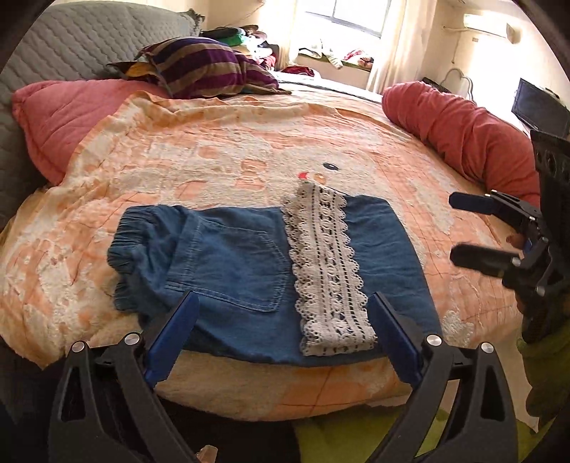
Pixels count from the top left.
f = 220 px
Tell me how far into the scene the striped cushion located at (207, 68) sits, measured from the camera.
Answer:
That's 52.5 cm.
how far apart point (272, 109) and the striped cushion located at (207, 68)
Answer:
~28.2 cm
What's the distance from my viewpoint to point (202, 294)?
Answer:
15.9 cm or so.
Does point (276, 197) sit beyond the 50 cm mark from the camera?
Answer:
no
